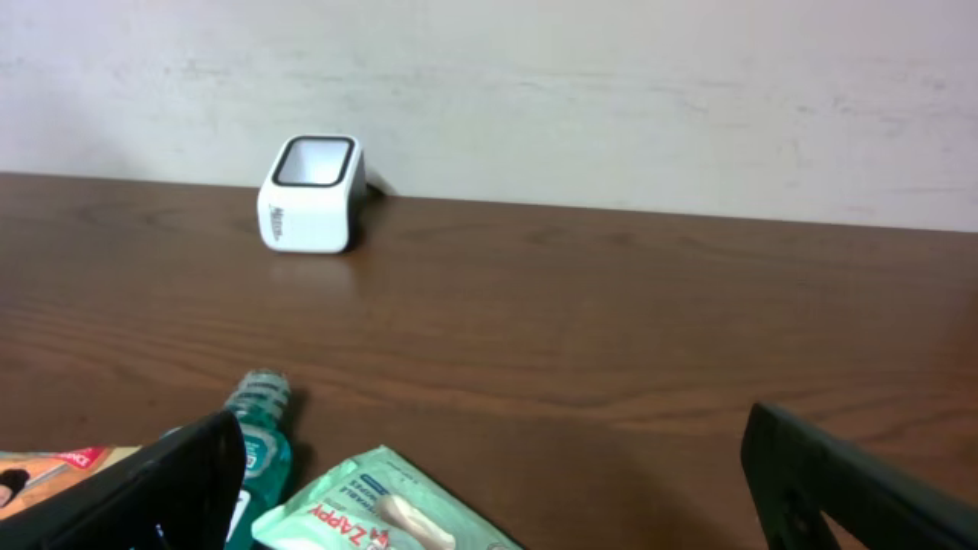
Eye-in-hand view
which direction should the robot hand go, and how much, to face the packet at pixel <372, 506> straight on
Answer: left: 5 cm, then down: 12 cm
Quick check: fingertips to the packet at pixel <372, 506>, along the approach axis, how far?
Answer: 9 cm
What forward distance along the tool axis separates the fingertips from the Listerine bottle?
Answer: 15 cm
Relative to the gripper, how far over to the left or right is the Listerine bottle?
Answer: left: 13 cm
